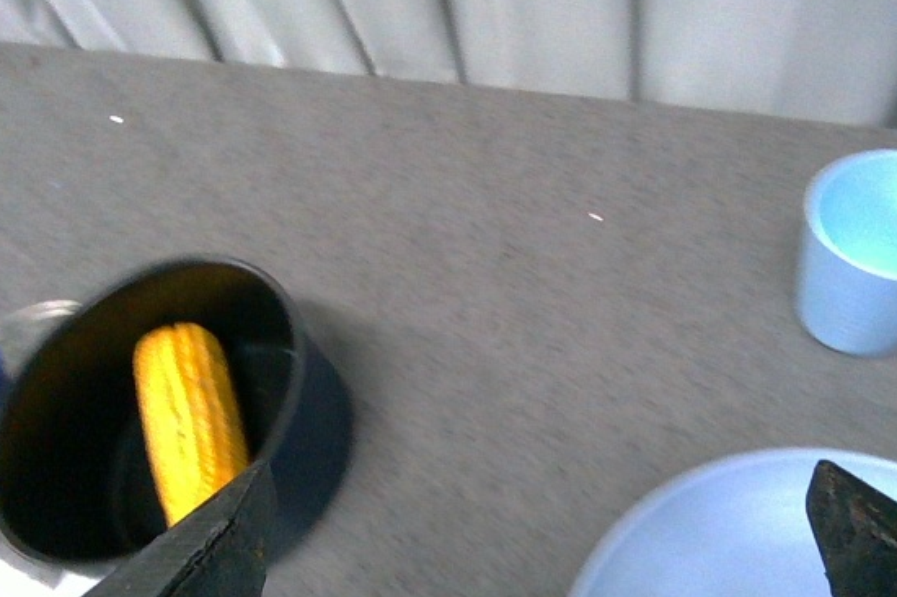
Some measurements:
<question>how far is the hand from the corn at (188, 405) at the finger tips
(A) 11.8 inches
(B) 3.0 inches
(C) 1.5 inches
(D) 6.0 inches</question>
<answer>(A)</answer>
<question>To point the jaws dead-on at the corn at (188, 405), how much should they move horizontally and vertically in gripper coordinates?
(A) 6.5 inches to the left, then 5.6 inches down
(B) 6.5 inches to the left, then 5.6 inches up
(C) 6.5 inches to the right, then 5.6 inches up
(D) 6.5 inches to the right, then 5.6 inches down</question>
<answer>(A)</answer>
